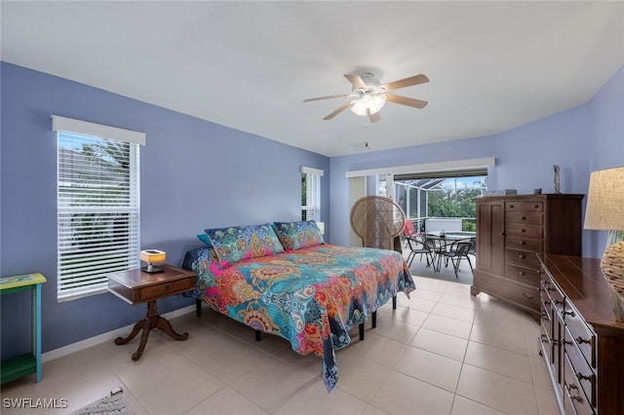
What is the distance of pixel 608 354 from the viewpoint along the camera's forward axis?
100cm

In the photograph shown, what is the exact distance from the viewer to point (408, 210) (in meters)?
8.33

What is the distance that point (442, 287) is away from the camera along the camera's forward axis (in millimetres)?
4129

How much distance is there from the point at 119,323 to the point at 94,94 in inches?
89.3

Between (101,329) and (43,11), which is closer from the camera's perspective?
(43,11)

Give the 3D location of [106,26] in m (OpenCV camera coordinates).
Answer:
(-1.32, -1.17, 1.70)

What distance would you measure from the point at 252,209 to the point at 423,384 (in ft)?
9.96

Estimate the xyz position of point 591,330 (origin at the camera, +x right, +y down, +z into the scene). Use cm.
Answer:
(112, 50, 106)

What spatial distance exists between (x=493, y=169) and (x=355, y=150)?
91.3 inches

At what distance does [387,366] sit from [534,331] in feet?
5.70

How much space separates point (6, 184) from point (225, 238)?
1.78m

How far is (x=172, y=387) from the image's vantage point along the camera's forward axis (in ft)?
6.29

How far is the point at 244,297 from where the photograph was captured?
2.44 metres

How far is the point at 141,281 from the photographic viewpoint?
2303 millimetres

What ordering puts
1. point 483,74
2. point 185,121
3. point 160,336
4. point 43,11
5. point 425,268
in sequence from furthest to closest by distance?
point 425,268 > point 185,121 > point 160,336 > point 483,74 > point 43,11

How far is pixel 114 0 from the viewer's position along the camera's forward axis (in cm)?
148

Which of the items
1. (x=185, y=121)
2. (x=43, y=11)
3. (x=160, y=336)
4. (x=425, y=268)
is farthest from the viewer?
(x=425, y=268)

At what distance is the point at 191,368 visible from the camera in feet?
7.01

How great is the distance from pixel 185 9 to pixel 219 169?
2.23m

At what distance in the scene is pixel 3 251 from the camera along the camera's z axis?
2.04 meters

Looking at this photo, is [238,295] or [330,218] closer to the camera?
[238,295]

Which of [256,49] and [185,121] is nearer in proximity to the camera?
[256,49]

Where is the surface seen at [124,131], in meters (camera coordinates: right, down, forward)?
(-1.90, -0.77, 2.66)
